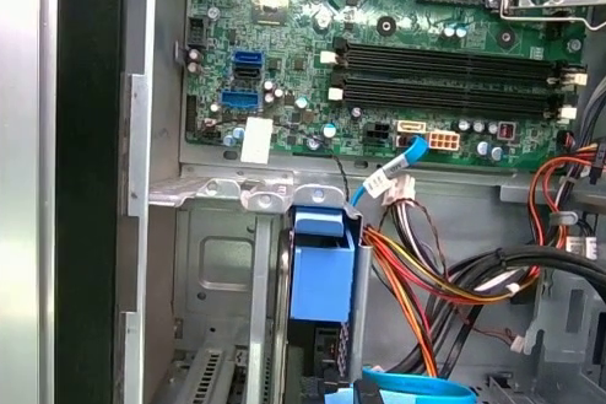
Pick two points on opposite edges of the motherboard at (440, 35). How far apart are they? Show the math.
Actual size ≈ 24.0 cm
Endpoints: (188, 24), (582, 42)
Size in the image = √((582 - 188)² + (42 - 24)²) = 394 px
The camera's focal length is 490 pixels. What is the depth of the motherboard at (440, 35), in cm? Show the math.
Distance from the camera = focal length × actual size / size in the image = 490 × 24.0 / 394 = 29.8 cm
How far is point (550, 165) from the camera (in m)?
0.29
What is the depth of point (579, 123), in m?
0.31
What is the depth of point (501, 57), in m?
0.29
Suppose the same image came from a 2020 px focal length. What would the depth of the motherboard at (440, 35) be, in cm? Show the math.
Distance from the camera = focal length × actual size / size in the image = 2020 × 24.0 / 394 = 123.0 cm
